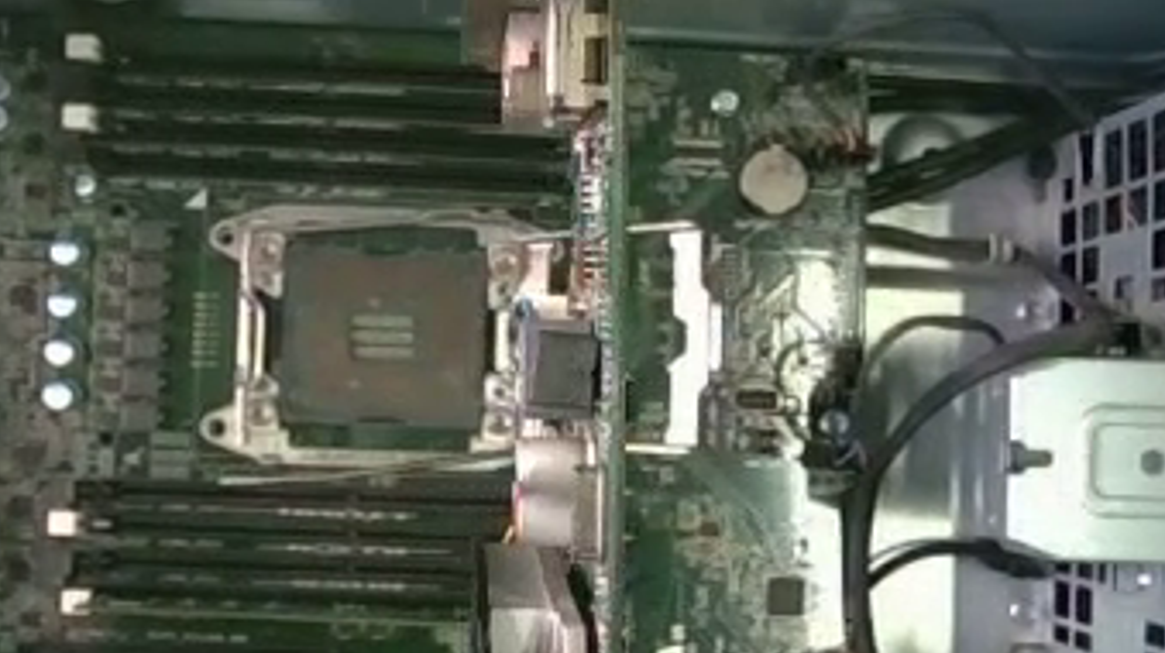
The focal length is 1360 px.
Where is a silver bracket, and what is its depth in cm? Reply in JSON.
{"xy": [1142, 462], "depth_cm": 32.4}
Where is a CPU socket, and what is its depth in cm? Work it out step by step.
Position in the image: (369, 307)
Opposite edges: (368, 464), (381, 206)
Span in pixels = √((381 - 368)² + (464 - 206)²) = 258 px
Real span ≈ 7.5 cm
Distance from the camera = focal length · real span / span in pixels = 1360 · 7.5 / 258 = 39.5 cm
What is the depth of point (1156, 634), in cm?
35.3
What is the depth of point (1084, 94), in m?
0.405
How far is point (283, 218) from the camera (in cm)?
39.6
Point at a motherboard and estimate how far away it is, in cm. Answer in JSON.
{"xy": [170, 362], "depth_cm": 39.3}
